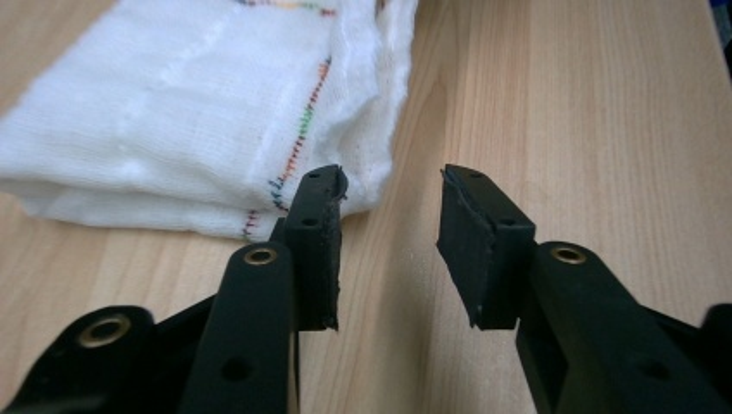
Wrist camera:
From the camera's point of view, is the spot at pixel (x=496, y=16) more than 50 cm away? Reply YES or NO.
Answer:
NO.
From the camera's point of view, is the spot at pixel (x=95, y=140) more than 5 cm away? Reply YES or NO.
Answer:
YES.
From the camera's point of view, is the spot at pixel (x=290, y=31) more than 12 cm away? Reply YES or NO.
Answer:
YES.
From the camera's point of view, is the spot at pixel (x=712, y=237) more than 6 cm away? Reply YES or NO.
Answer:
YES.
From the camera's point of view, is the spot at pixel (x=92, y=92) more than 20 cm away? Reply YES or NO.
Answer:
NO.
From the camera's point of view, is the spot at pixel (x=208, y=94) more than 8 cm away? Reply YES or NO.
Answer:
YES.
